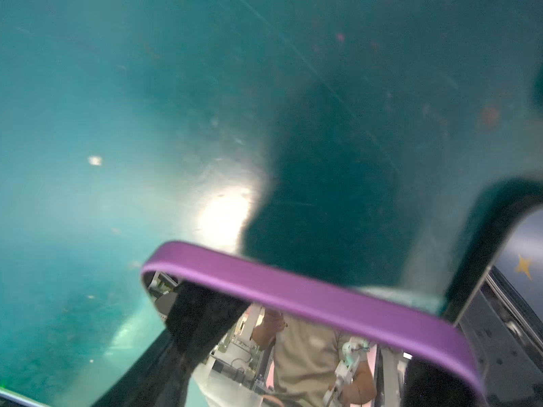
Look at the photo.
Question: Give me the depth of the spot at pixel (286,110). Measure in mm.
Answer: 85 millimeters

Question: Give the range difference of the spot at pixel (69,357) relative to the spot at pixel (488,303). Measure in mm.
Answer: 116 millimeters

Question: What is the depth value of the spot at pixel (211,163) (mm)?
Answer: 101 millimeters

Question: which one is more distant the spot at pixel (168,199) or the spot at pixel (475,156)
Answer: the spot at pixel (168,199)

